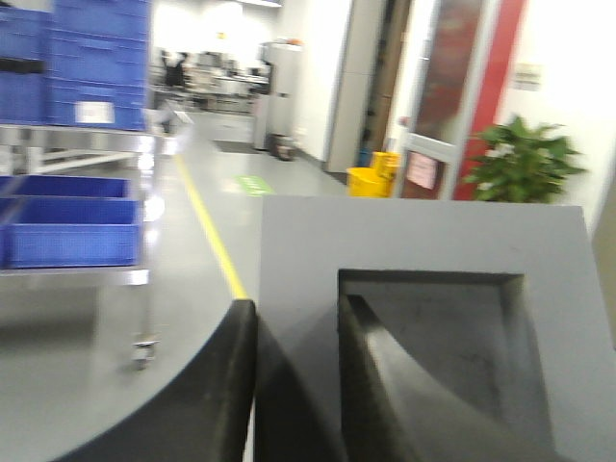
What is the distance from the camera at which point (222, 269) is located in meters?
2.728

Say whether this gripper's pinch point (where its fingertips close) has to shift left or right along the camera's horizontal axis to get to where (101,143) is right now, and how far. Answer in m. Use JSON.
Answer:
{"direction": "left", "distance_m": 0.633}

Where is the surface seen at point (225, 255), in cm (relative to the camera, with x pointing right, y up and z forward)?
(-44.6, -26.2, 291.6)

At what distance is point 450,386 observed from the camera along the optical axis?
0.133m

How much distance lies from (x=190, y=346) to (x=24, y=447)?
0.691 metres

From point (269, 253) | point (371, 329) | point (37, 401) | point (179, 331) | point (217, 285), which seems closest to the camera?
point (371, 329)

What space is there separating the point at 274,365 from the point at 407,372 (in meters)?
0.047

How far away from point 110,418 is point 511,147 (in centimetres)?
243.2

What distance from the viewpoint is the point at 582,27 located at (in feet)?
8.561

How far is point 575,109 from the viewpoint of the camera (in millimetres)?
2617

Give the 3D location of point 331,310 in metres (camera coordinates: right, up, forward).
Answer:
(0.009, -0.026, 0.127)

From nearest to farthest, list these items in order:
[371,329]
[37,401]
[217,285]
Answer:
[371,329] < [37,401] < [217,285]

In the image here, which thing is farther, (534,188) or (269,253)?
(534,188)

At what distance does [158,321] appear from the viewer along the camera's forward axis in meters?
2.130

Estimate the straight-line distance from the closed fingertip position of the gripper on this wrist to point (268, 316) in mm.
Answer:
10

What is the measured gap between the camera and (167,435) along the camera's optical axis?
0.064 meters

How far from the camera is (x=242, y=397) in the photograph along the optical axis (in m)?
0.090

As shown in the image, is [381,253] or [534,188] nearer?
[381,253]

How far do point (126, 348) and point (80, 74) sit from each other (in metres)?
1.064

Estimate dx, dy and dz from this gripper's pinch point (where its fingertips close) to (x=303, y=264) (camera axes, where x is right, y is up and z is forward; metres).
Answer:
(0.001, 0.016, 0.011)

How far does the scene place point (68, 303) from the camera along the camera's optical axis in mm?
2209

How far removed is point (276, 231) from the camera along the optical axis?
5.31 inches

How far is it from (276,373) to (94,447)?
0.064 metres

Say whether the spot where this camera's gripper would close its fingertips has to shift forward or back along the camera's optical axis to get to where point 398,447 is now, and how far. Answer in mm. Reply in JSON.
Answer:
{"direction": "back", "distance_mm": 57}

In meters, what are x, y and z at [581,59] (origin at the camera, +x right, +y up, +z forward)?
(1.538, 0.838, 2.598)

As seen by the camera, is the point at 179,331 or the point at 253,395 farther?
the point at 179,331

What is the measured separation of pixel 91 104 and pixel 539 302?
1739 mm
